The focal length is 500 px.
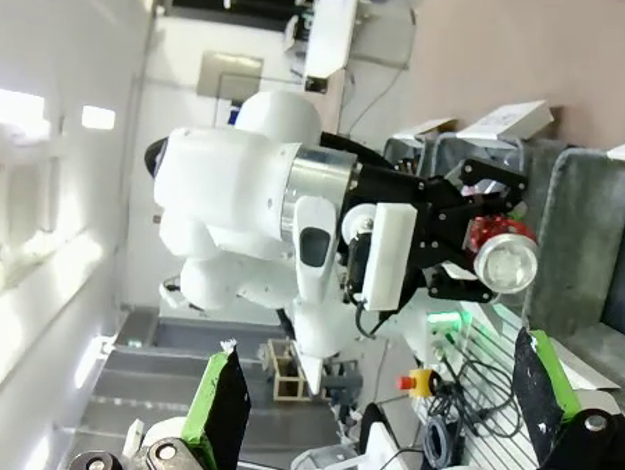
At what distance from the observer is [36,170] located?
10.098 ft

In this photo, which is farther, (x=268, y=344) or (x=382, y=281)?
(x=268, y=344)

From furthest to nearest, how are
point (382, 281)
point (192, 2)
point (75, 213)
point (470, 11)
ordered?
point (192, 2) > point (75, 213) > point (470, 11) > point (382, 281)

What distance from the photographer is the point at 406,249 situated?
0.344 meters

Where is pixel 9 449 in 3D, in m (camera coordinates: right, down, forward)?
(-1.966, 1.349, 2.628)

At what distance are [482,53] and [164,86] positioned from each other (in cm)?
526.2

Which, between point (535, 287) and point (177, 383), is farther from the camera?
point (177, 383)

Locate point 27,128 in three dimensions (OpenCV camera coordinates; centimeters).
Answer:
(-184.6, -67.2, 286.1)

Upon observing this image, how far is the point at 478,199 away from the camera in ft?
1.323

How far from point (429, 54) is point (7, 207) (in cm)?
263.1

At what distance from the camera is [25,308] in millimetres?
2962

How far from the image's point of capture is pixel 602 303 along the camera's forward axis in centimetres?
52.3

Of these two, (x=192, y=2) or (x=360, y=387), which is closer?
(x=360, y=387)

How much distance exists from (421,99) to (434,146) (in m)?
0.402

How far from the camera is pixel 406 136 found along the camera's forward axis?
3.461ft

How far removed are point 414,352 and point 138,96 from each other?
5222 millimetres

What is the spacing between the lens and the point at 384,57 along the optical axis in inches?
122.58

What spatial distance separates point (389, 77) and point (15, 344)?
285.7cm

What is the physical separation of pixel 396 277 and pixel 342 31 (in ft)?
6.920

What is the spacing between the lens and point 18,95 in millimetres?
2682

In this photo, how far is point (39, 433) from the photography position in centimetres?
314.7

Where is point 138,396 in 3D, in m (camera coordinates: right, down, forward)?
(-1.663, 1.512, 4.438)

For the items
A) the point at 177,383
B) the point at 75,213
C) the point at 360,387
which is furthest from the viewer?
the point at 177,383
